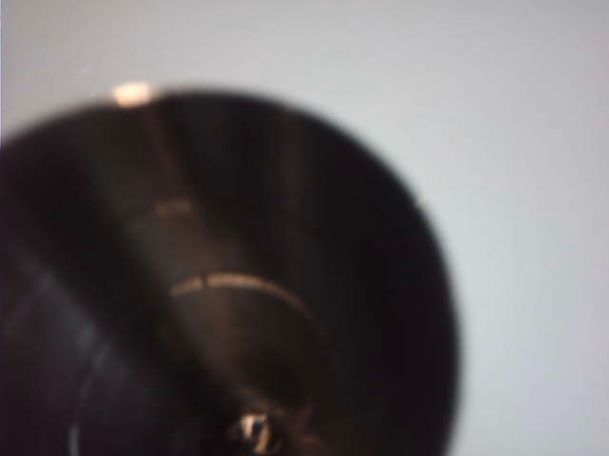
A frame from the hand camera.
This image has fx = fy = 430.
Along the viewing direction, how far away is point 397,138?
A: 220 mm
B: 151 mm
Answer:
A
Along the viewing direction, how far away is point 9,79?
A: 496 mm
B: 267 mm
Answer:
B
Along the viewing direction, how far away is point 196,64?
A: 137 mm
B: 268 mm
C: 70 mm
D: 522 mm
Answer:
B
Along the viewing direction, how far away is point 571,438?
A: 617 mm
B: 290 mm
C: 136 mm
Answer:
C
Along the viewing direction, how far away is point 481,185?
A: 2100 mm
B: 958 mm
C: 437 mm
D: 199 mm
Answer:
D
